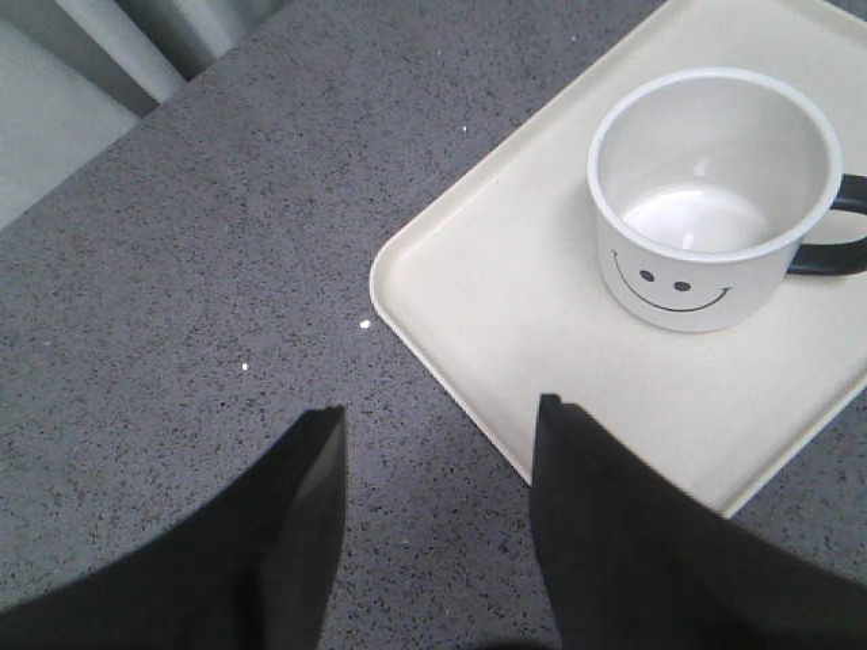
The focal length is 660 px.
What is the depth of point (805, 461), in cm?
29.3
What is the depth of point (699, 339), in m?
0.324
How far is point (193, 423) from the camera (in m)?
0.377
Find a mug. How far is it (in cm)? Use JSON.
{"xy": [714, 165], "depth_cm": 32.1}
